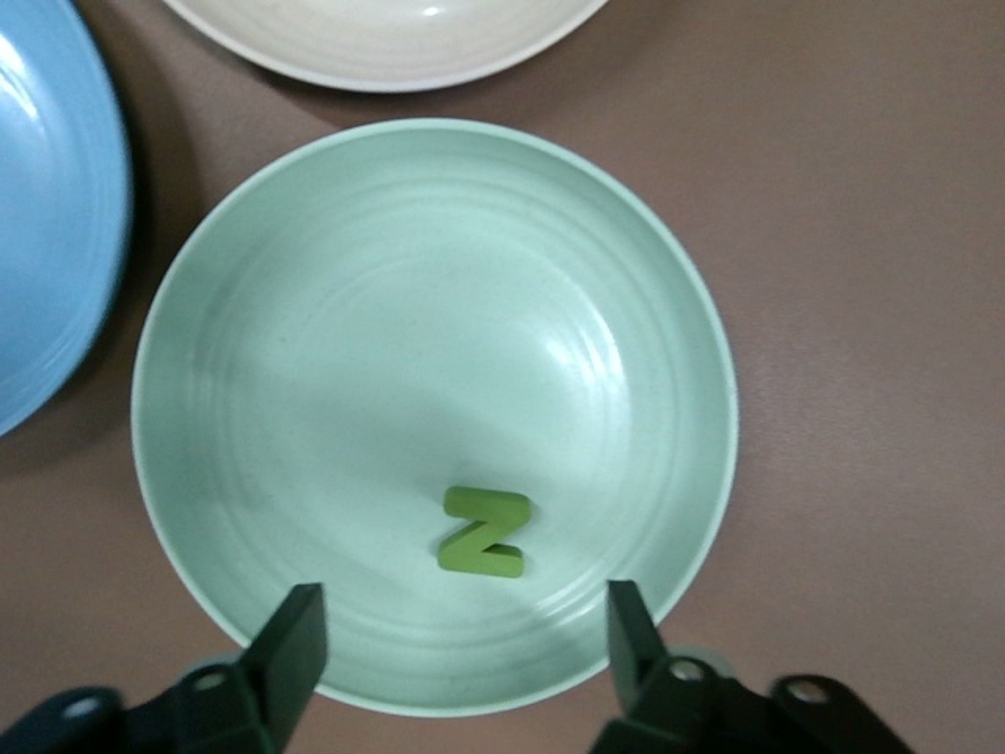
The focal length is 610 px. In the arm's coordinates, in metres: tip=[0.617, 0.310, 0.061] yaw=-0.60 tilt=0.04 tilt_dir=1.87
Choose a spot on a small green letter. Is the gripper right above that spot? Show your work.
Small green letter: pixel (473, 550)
Spot straight below the gripper: (478, 531)
Gap right in the picture: about -0.002 m
Gap up in the picture: about -0.008 m
Picture right, in the arm's axes = (cos(yaw), sin(yaw)) = (cos(-0.60), sin(-0.60)) = (0.825, -0.565)
Picture up, in the arm's axes = (-sin(yaw), cos(yaw)) = (0.565, 0.825)
Move = gap right * picture right + gap up * picture up = -0.002 * (0.825, -0.565) + (-0.008) * (0.565, 0.825) = (-0.006, -0.005) m
New position = tip + move = (0.617, 0.310) + (-0.006, -0.005) = (0.611, 0.305) m
Length of the move = sqrt((-0.006)^2 + (-0.005)^2) = 0.008 m
Lined up (within 0.02 m)? 0.008 < 0.02, so yes
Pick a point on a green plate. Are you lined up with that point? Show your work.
Green plate: pixel (427, 307)
Spot straight below the gripper: (478, 531)
Gap right in the picture: about -0.017 m
Gap up in the picture: about 0.080 m
Picture right, in the arm's axes = (cos(yaw), sin(yaw)) = (cos(-0.60), sin(-0.60)) = (0.825, -0.565)
Picture up, in the arm's axes = (-sin(yaw), cos(yaw)) = (0.565, 0.825)
Move = gap right * picture right + gap up * picture up = -0.017 * (0.825, -0.565) + 0.080 * (0.565, 0.825) = (0.031, 0.076) m
New position = tip + move = (0.617, 0.310) + (0.031, 0.076) = (0.648, 0.386) m
Length of the move = sqrt(0.031^2 + 0.076^2) = 0.082 m
Lined up (within 0.02 m)? 0.082 >= 0.02, so no
